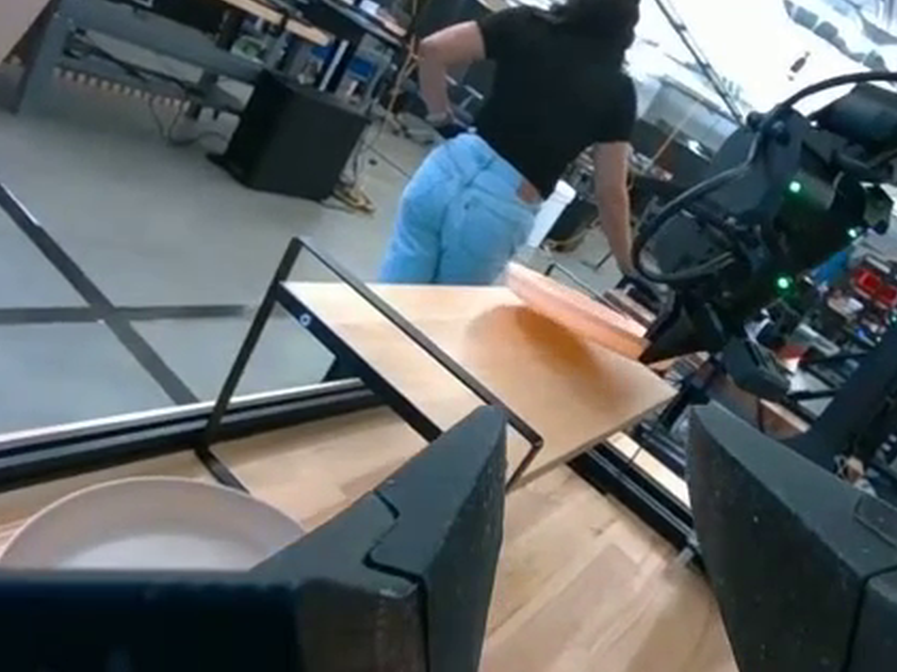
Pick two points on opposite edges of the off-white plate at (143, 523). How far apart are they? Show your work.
Physical size ~ 14.6 cm
Edges: (26, 523), (297, 523)
Size in the image = 297 - 26 = 271 px
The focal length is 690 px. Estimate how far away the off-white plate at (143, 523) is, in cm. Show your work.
Depth = focal length * physical size / size in the image = 690 * 14.6 / 271 = 37.2 cm
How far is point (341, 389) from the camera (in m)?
0.630
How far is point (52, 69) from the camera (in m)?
3.048
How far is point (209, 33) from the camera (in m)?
3.464
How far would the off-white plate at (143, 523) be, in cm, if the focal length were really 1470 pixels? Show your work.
Depth = focal length * physical size / size in the image = 1470 * 14.6 / 271 = 79.2 cm
